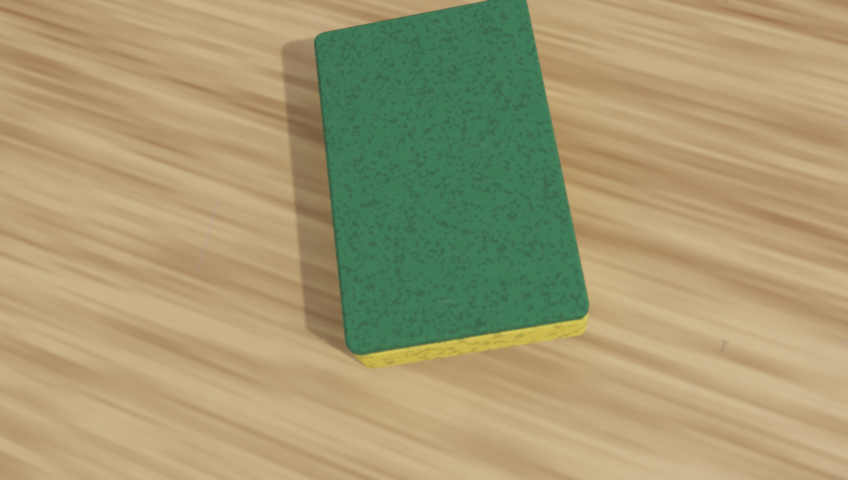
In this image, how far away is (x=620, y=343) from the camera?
25.1 centimetres

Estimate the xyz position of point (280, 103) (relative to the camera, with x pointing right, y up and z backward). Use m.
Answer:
(-0.047, 0.044, -0.292)

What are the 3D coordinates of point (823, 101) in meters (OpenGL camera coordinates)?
(0.119, 0.041, -0.267)

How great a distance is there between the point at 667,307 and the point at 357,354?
0.088 meters

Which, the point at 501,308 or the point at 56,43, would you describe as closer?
the point at 501,308

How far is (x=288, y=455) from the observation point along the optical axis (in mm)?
253

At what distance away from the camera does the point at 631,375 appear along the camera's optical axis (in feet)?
0.811

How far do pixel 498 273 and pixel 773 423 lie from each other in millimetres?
83

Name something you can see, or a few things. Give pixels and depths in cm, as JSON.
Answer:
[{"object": "sponge", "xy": [446, 186], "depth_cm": 24.7}]

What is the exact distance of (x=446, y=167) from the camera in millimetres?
249

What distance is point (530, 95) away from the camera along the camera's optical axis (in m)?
0.253

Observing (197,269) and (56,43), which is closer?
(197,269)

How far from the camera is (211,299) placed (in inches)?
10.70

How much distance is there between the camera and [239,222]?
0.916 feet

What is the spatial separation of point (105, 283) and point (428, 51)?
0.402 feet

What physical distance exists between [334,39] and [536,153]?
0.071 meters

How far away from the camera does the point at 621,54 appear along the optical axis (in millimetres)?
281

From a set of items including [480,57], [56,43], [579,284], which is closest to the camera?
[579,284]
